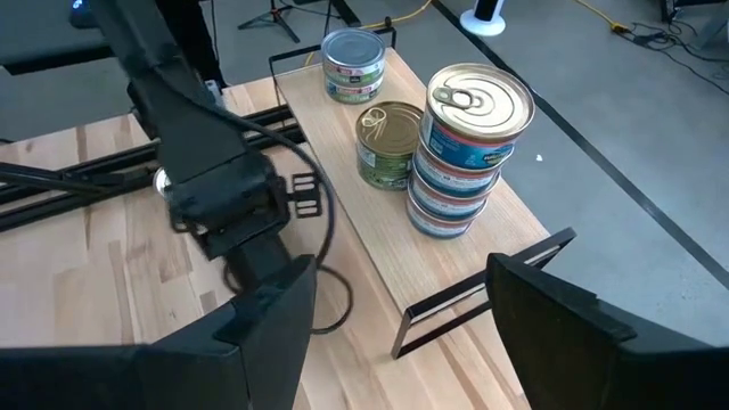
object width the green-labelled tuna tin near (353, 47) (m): 0.078
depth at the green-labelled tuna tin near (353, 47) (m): 0.491
